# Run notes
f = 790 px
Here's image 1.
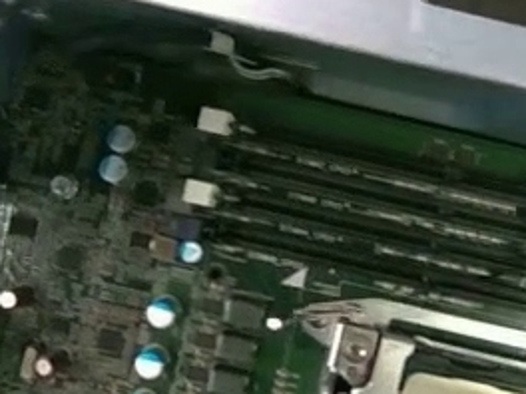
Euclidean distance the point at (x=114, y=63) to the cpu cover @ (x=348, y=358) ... 11.0 cm
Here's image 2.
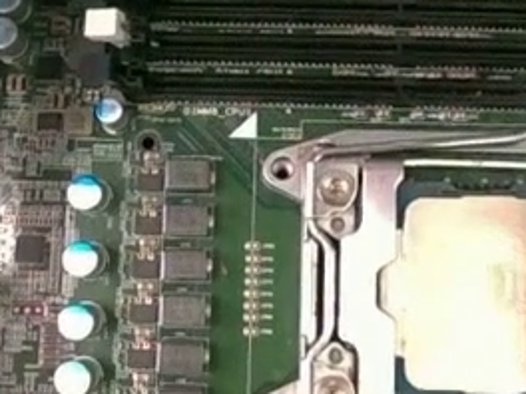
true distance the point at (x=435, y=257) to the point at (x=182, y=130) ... 6.6 cm
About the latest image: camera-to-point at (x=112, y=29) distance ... 17.3 cm
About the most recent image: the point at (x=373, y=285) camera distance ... 17.7 cm
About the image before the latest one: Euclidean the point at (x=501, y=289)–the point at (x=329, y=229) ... 5.3 cm
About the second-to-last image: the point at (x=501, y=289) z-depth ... 23.1 cm
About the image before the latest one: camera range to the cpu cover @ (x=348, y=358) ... 22.7 cm
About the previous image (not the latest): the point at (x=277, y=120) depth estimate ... 23.1 cm
